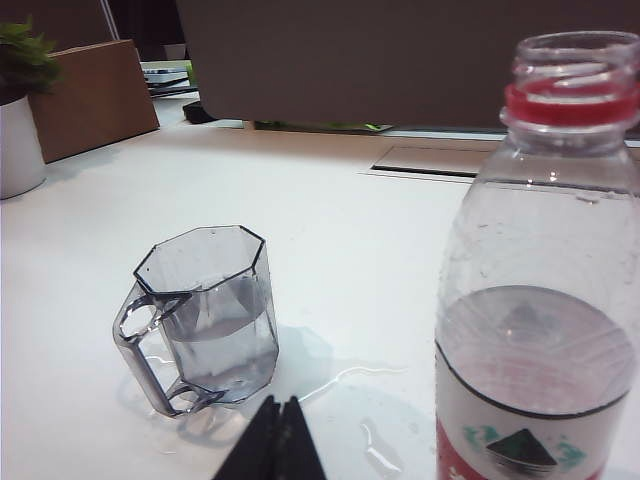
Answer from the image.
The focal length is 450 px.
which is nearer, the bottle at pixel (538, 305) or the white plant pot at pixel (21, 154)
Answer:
The bottle.
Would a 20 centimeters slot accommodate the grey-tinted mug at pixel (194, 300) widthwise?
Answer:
Yes.
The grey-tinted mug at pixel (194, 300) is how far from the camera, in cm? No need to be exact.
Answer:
About 26 centimeters.
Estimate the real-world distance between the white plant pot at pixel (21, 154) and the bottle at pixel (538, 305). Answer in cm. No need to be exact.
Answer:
About 82 centimeters.
